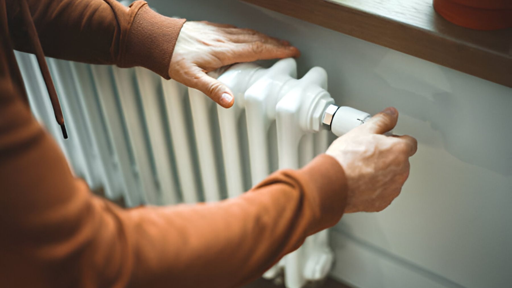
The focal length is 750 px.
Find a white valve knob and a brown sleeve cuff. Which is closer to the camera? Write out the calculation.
White valve knob: pixel (345, 119), depth ≈ 98.2 cm
Brown sleeve cuff: pixel (326, 190), depth ≈ 84.3 cm
Depths: 84.3 < 98.2
Closer: brown sleeve cuff
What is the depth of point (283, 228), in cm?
82.6
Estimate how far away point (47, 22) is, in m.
1.073
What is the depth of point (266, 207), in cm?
82.6
